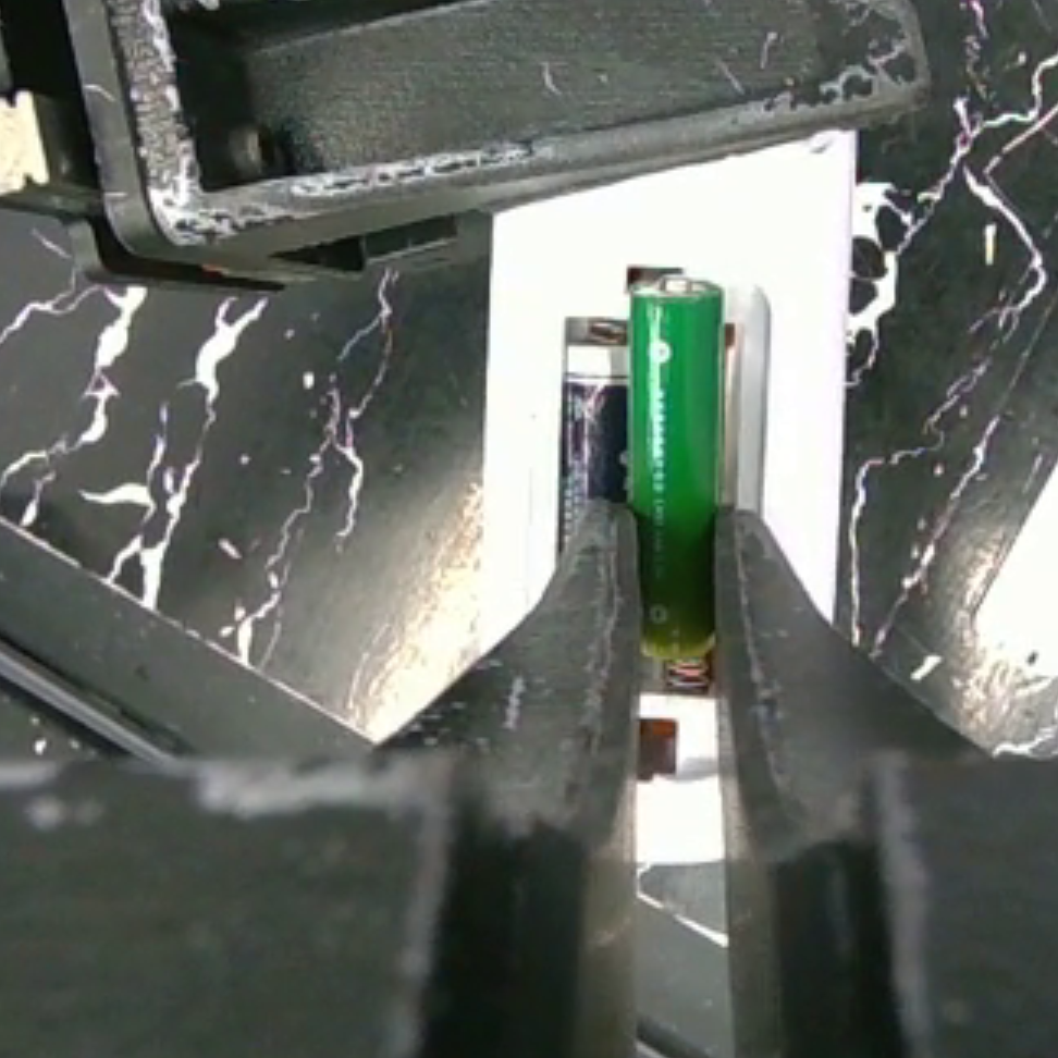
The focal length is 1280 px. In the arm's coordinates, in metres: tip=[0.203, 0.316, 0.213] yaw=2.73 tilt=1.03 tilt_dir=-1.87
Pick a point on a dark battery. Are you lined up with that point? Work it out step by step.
Dark battery: at (592, 370)
Going straight down, the gripper lands at: (696, 549)
Gap right in the picture ≈ -0.012 m
Gap up in the picture ≈ 0.021 m
Picture right, in the arm's axes = (cos(yaw), sin(yaw)) = (cos(2.73), sin(2.73)) = (-0.916, 0.400)
Picture up, in the arm's axes = (-sin(yaw), cos(yaw)) = (-0.400, -0.916)
Move = gap right × picture right + gap up × picture up = -0.012 × (-0.916, 0.400) + 0.021 × (-0.400, -0.916) = (0.003, -0.024) m
Target = tip + move = (0.203, 0.316) + (0.003, -0.024) = (0.206, 0.292) m
Length of the move = √(0.003² + (-0.024)²) = 0.024 m
Lined up (within 0.02 m)? 0.024 ≥ 0.02, so no
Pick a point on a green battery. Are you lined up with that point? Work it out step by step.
Green battery: at (674, 311)
Going straight down, the gripper lands at: (696, 549)
Gap right in the picture ≈ 0.001 m
Gap up in the picture ≈ 0.025 m
Picture right, in the arm's axes = (cos(yaw), sin(yaw)) = (cos(2.73), sin(2.73)) = (-0.916, 0.400)
Picture up, in the arm's axes = (-sin(yaw), cos(yaw)) = (-0.400, -0.916)
Move = gap right × picture right + gap up × picture up = 0.001 × (-0.916, 0.400) + 0.025 × (-0.400, -0.916) = (-0.011, -0.023) m
Target = tip + move = (0.203, 0.316) + (-0.011, -0.023) = (0.192, 0.293) m
Length of the move = √((-0.011)² + (-0.023)²) = 0.025 m
Lined up (within 0.02 m)? 0.025 ≥ 0.02, so no
